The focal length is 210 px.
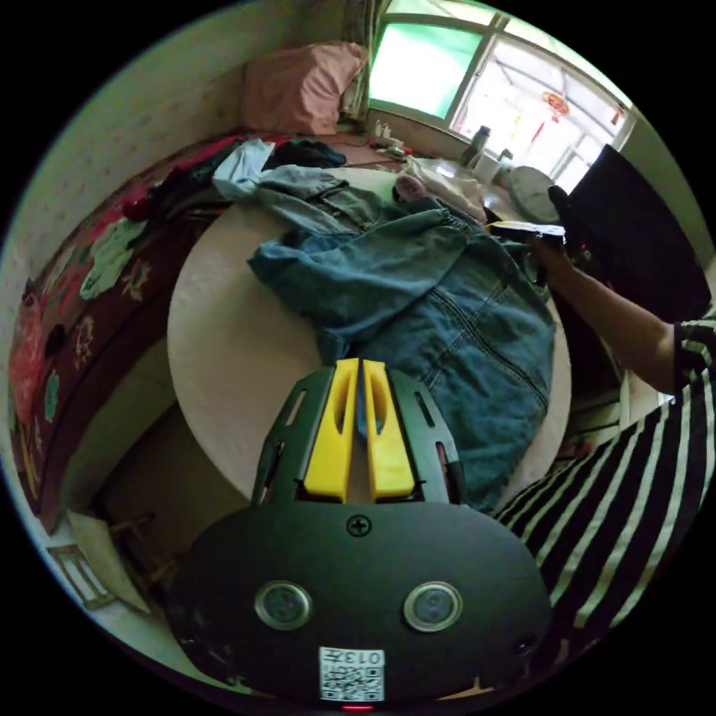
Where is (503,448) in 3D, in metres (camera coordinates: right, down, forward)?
(0.198, 0.117, 0.238)

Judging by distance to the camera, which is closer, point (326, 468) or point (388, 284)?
point (326, 468)

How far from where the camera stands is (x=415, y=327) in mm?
290

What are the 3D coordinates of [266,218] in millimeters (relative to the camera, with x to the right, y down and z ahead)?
(-205, -318, 363)

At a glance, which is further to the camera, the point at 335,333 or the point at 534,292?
the point at 534,292

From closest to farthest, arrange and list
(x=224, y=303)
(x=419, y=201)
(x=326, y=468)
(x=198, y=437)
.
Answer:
1. (x=326, y=468)
2. (x=198, y=437)
3. (x=224, y=303)
4. (x=419, y=201)

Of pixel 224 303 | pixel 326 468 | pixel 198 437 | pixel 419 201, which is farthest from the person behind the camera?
pixel 419 201

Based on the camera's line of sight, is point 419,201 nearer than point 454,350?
No

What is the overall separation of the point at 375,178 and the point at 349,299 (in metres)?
0.57

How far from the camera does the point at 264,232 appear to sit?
1.146ft

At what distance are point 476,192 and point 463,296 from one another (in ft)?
1.56

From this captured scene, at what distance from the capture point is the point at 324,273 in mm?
259

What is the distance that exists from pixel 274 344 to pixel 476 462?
1.024 feet

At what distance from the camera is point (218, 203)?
1.205 ft

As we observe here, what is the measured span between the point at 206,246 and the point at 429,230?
459 mm

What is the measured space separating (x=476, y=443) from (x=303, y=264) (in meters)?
0.33

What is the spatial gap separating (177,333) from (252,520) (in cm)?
34.9

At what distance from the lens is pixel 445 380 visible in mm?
268

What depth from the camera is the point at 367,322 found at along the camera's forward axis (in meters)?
0.27

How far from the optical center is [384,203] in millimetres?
384

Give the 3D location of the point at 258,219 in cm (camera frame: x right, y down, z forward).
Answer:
(-22.4, -31.5, 36.0)

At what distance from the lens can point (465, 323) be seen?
0.30 m

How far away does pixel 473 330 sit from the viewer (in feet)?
1.01
